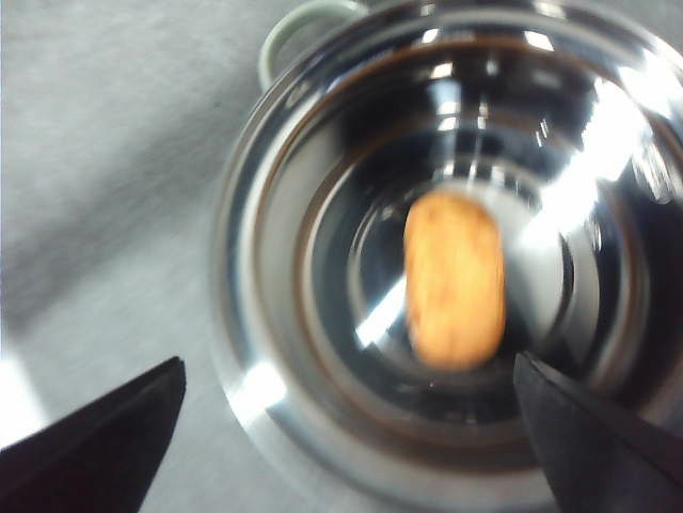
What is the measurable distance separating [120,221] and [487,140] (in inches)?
11.64

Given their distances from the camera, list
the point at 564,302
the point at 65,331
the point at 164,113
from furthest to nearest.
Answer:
the point at 164,113 > the point at 65,331 > the point at 564,302

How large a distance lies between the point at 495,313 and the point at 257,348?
0.386 ft

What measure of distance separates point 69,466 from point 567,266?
27.8 centimetres

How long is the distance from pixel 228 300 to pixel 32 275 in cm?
26.8

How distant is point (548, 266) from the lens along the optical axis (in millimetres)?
299

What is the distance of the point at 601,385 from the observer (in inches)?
9.73

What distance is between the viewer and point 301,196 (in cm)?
27.1

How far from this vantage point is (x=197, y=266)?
0.38 metres

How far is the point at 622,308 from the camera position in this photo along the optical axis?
24.9 cm

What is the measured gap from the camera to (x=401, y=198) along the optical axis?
305 mm

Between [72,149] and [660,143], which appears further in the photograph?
[72,149]

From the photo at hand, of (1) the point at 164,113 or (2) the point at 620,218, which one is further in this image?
(1) the point at 164,113

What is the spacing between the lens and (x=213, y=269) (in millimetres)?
231

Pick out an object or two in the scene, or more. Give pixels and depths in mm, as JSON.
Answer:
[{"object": "potato", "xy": [456, 278], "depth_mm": 242}]

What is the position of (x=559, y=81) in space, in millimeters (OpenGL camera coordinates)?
(98, 82, -229)

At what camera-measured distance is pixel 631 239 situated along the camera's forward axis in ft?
0.79

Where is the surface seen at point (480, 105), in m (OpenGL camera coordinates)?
(0.071, 0.082, -0.264)
